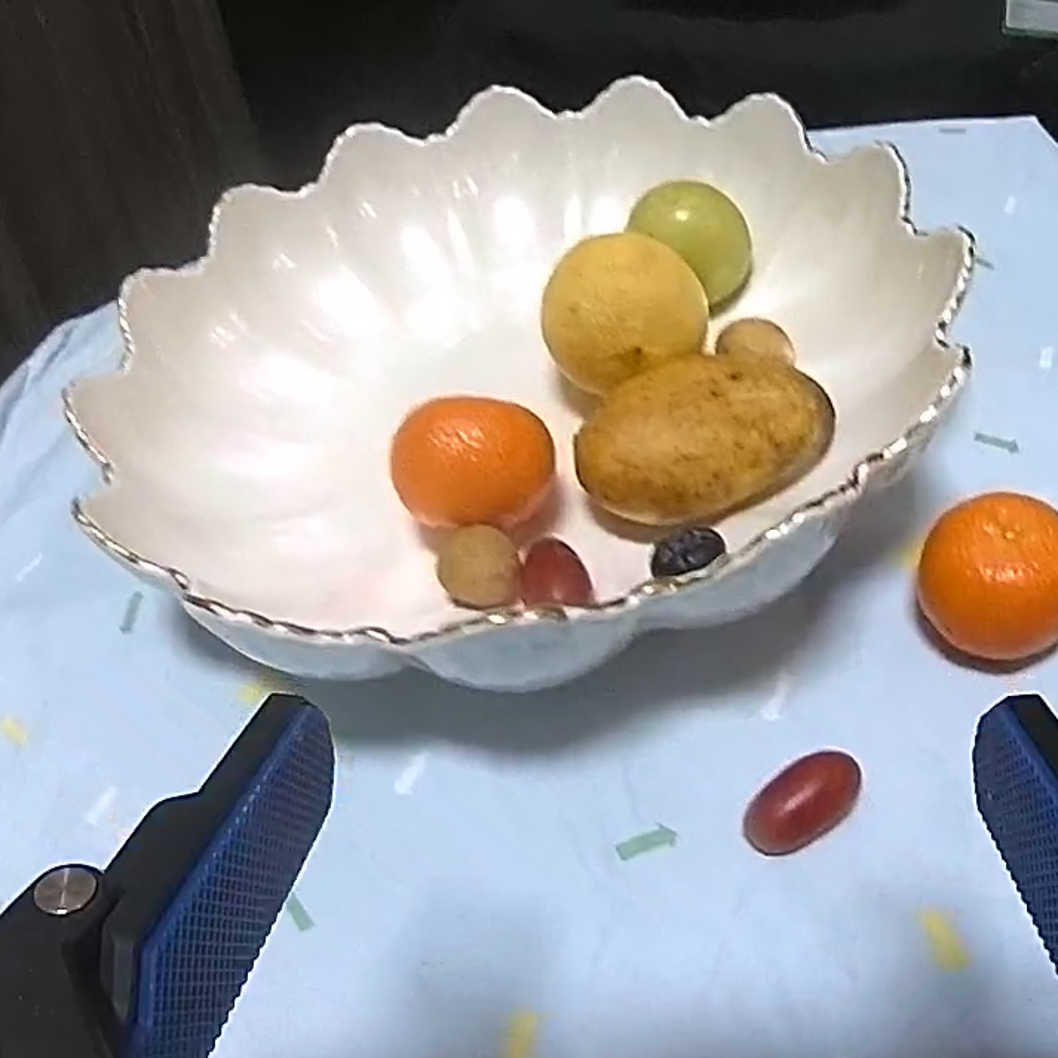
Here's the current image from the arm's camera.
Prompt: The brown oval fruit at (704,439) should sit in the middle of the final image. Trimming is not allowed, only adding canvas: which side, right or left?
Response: Right

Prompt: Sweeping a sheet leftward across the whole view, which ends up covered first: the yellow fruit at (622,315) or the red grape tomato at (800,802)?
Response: The red grape tomato

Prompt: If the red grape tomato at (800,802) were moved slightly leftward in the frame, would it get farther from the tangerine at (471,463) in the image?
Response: No

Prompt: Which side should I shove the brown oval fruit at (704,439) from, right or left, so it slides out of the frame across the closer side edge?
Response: Left

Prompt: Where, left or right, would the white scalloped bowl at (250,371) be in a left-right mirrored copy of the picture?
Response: Right

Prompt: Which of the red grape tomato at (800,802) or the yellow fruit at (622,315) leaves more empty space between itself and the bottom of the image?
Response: The yellow fruit

